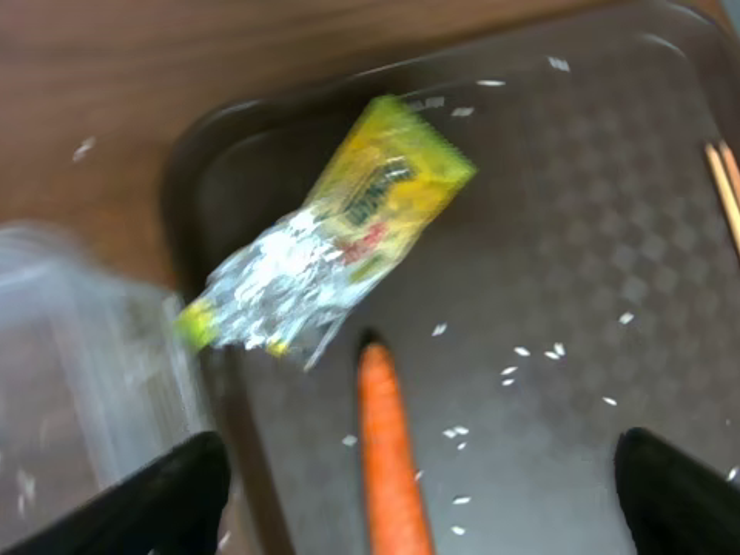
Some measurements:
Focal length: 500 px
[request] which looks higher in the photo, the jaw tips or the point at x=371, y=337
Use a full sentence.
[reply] In the photo, the point at x=371, y=337 appears higher than the jaw tips.
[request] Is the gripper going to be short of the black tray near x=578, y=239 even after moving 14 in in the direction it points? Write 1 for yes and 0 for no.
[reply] 0
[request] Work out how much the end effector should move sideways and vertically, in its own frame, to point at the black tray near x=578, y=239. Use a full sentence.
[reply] To line the gripper up with the black tray near x=578, y=239 in its own frame, it should move 3.1 in to the right and 0.9 in down.
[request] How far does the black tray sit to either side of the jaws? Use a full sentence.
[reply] The lateral shift required before the jaws line up with the black tray is 3.1 in to the right.
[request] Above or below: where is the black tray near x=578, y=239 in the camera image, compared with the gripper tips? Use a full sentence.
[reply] The black tray near x=578, y=239 appears above the gripper tips in the camera image.
